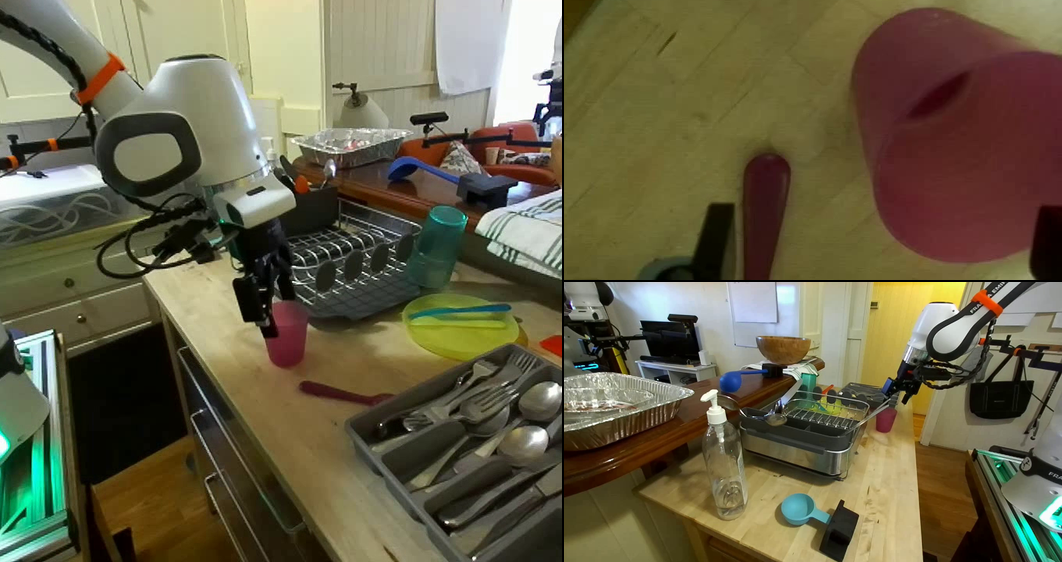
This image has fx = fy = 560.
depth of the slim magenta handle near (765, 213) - 267 millimeters
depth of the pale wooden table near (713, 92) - 239 millimeters
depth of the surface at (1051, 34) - 250 millimeters
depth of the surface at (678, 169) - 255 millimeters
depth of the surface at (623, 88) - 232 millimeters
